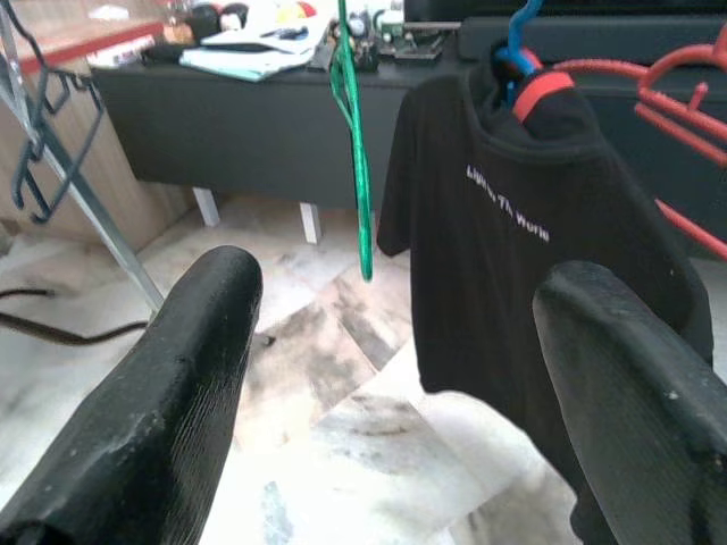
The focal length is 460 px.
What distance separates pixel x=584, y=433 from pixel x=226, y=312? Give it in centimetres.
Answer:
6.7
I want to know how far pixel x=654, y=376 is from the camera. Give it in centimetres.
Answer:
6.5
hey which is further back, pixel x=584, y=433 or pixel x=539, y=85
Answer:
pixel x=539, y=85
